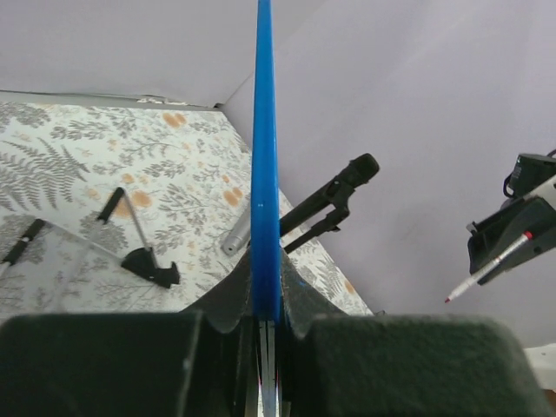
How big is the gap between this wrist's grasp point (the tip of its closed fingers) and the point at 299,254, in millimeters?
648

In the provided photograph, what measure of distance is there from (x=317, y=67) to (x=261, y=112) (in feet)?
2.776

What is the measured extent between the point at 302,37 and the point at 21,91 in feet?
2.100

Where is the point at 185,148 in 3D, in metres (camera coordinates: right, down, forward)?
(-0.171, -0.127, 0.680)

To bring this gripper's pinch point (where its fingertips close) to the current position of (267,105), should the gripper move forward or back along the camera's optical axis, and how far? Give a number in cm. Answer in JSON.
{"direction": "back", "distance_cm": 5.1}

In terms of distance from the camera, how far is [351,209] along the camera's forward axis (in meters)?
0.918

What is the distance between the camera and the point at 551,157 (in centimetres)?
47.3

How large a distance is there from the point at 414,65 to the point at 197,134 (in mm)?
523

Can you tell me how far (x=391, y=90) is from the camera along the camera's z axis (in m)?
0.813

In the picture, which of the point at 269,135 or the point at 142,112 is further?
the point at 142,112

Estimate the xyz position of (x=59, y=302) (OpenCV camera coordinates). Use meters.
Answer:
(-0.211, 0.091, 0.335)

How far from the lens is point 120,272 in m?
0.407

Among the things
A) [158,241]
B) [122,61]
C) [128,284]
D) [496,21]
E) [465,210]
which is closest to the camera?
[128,284]

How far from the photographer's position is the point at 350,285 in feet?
2.988

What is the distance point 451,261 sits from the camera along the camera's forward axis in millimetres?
857

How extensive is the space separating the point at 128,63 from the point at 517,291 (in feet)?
3.267

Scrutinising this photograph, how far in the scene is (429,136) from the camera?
80.6 centimetres

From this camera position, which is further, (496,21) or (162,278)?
(496,21)

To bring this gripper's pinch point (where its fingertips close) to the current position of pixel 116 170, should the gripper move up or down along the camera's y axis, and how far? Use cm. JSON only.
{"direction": "up", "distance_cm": 7.9}

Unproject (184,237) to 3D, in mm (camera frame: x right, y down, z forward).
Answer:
(-134, 40, 527)

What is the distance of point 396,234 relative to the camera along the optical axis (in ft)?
2.917

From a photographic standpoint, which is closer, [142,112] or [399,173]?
[142,112]

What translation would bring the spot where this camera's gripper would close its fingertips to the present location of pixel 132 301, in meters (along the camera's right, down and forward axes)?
(-0.161, 0.087, 0.248)

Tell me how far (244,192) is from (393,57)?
472 mm

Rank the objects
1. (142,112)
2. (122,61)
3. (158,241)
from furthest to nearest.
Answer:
(142,112) > (122,61) > (158,241)

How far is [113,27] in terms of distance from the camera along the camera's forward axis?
48.9cm

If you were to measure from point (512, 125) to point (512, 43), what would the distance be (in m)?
0.169
